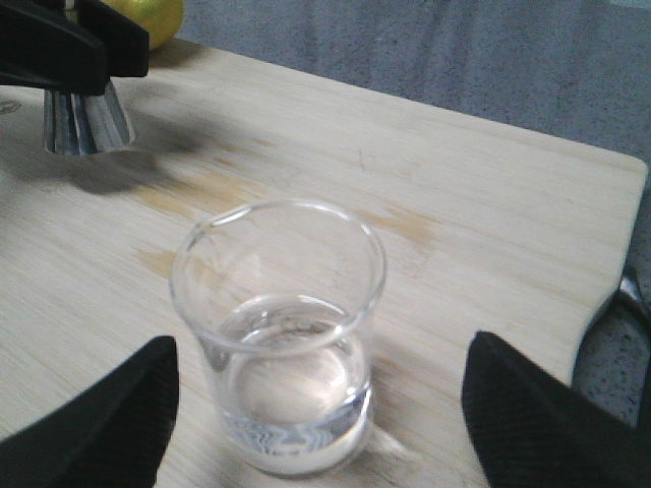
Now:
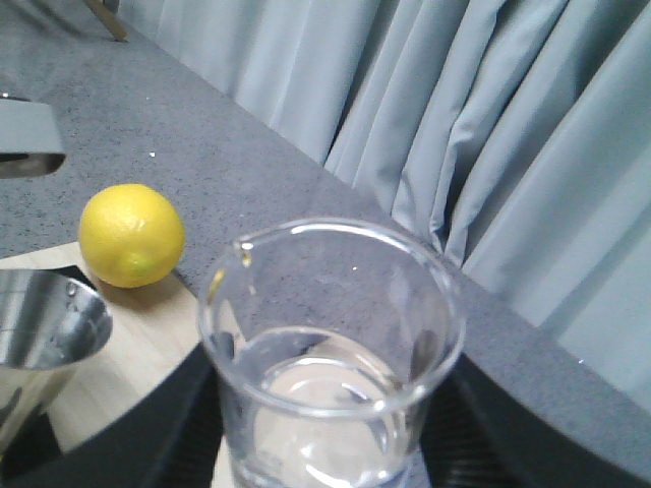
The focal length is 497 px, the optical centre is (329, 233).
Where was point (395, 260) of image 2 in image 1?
moved
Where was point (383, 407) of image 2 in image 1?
moved
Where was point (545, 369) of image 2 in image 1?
[596, 26]
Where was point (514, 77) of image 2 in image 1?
out of view
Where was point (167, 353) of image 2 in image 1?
[208, 80]
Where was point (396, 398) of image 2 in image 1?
moved
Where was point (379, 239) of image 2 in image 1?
moved
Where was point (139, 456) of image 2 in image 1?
on the gripper
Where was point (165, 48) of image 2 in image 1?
out of view
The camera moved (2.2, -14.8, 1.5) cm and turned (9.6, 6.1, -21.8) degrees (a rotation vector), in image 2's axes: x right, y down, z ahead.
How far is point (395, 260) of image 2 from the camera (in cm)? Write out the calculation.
Match in image 1: it moved, so can't triangulate
Estimated depth ≈ 10.7 cm
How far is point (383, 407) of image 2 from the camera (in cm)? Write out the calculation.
Match in image 1: it moved, so can't triangulate
Estimated depth ≈ 7.8 cm
